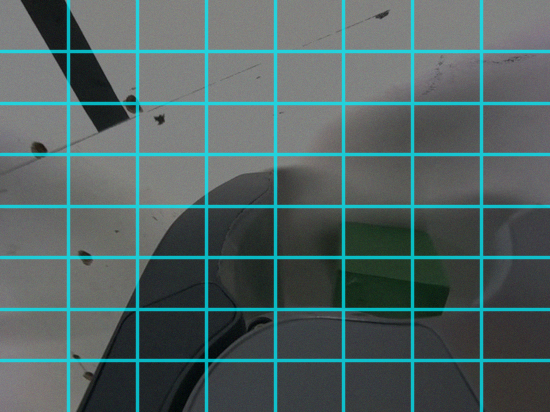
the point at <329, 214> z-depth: 16 cm
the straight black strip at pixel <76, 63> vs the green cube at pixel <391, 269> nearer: the green cube
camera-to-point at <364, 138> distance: 14 cm
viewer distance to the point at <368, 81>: 13 cm
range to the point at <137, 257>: 19 cm
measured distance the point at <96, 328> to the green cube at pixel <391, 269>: 20 cm
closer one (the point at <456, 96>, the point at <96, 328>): the point at <456, 96>
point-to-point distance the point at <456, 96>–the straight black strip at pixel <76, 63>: 16 cm
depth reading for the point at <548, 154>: 13 cm
